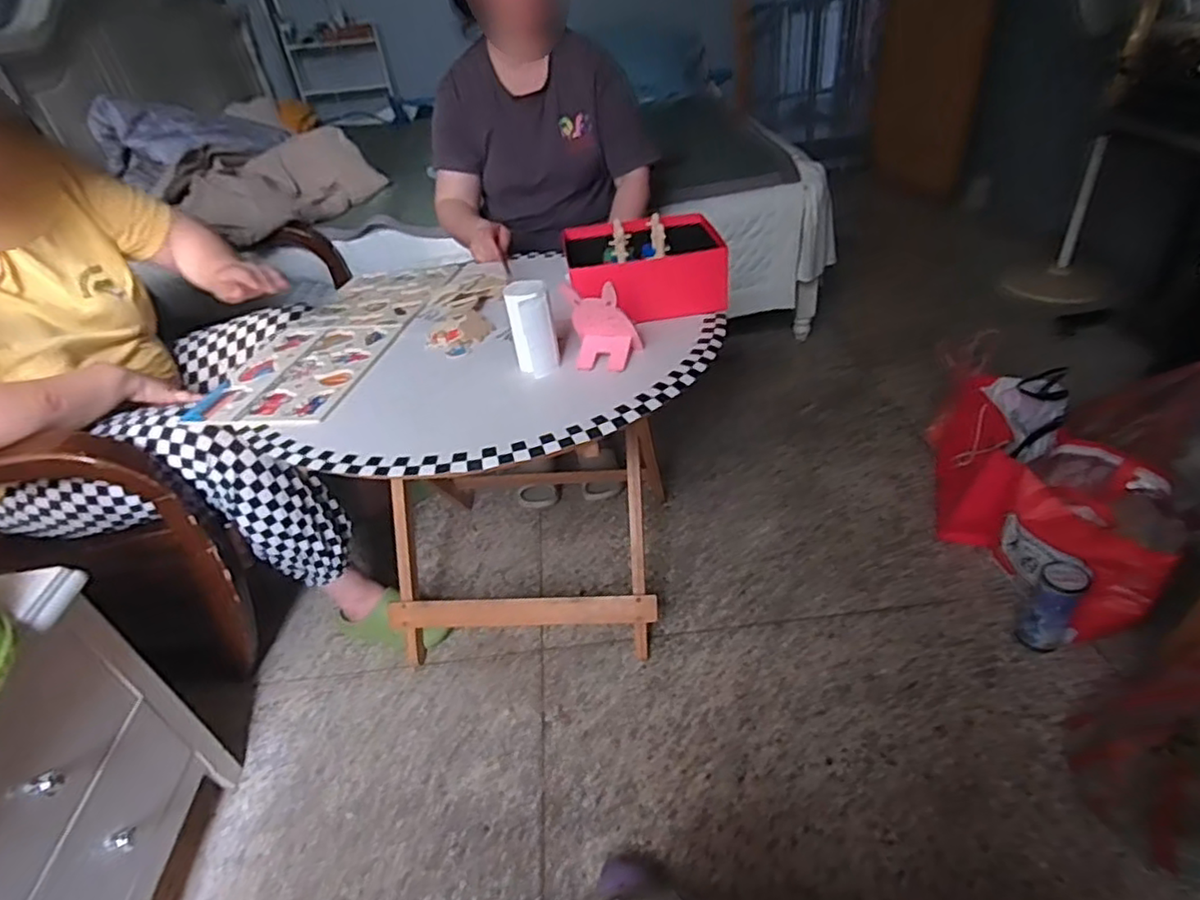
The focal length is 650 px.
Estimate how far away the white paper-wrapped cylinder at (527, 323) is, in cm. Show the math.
Edges: (521, 280), (543, 377)
Actual span ≈ 14.0 cm
Span in pixels = √((543 − 521)² + (377 − 280)²) = 99 px
Depth = focal length × actual span ÷ span in pixels = 650 × 14.0 ÷ 99 = 91.9 cm
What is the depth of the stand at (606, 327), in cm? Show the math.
Edges: (610, 282), (610, 370)
Actual span ≈ 12.5 cm
Span in pixels = 370 − 282 = 88 px
Depth = focal length × actual span ÷ span in pixels = 650 × 12.5 ÷ 88 = 92.3 cm
